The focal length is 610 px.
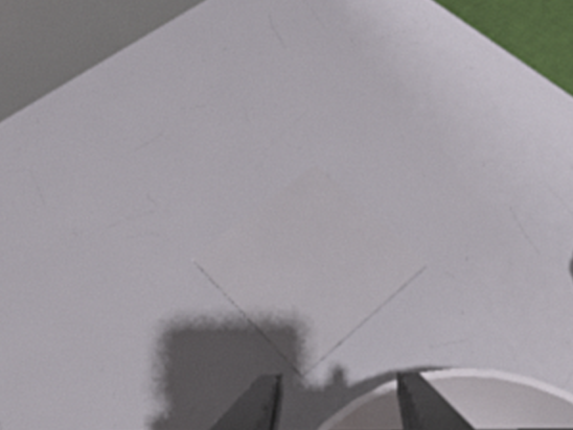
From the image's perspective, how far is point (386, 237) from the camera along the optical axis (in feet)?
1.01

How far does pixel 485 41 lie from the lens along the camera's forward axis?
1.255 feet

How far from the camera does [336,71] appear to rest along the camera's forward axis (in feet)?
1.24

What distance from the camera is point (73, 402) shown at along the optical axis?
0.28 m

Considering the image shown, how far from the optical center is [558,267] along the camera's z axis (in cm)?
29.6

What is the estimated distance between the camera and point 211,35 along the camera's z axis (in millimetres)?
403

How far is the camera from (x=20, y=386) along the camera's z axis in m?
0.29

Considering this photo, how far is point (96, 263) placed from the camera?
32.0 cm

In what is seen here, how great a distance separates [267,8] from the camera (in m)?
0.41
